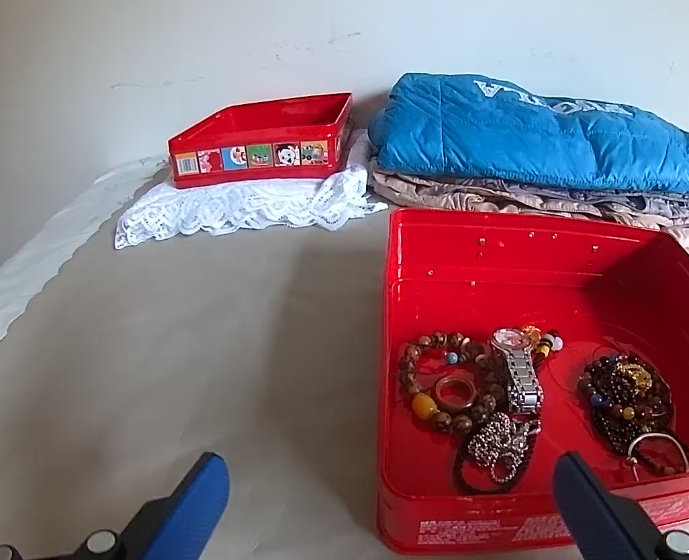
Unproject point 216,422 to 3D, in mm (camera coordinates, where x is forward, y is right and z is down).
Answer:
(238, -82, 86)

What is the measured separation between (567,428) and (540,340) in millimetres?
69

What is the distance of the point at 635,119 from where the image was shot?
16.23 inches

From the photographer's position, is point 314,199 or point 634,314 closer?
point 634,314

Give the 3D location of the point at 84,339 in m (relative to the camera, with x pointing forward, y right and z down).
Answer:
(0.319, -0.237, 0.043)

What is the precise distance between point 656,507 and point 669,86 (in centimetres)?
76.9

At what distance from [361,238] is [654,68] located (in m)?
0.647

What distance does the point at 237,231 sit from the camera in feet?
1.455

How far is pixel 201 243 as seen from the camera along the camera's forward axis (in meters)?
0.431

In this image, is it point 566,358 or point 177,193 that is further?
point 177,193

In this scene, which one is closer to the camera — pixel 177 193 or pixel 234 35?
pixel 177 193

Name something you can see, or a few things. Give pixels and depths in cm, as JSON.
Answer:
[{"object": "silver watch", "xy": [520, 376], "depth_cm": 22.4}, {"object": "red lid", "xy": [262, 141], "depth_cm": 48.2}, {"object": "pale bedspread", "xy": [188, 342], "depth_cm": 30.1}]

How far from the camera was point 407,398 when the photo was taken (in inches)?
9.47

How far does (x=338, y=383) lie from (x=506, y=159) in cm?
30.0

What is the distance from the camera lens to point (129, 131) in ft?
2.397

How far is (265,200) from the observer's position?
1.465 ft

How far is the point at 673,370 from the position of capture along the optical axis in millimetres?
235

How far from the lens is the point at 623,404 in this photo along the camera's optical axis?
21.0cm
